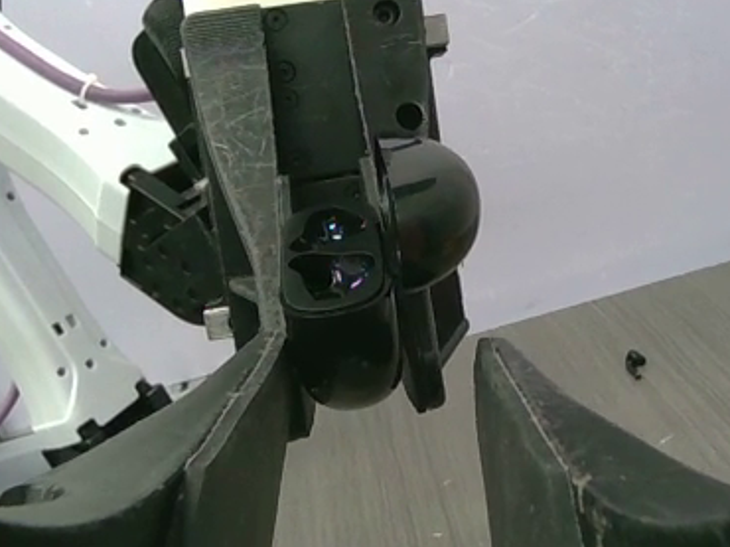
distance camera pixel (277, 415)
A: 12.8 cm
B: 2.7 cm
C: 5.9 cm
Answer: A
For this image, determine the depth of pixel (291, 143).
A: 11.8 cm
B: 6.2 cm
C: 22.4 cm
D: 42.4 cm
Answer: C
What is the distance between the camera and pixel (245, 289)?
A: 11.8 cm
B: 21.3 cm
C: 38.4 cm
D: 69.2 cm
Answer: B
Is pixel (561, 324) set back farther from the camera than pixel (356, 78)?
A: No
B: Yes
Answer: B
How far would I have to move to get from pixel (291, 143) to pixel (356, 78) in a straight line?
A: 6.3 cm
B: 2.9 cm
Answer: B
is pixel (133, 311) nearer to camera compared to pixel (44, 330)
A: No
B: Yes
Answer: A
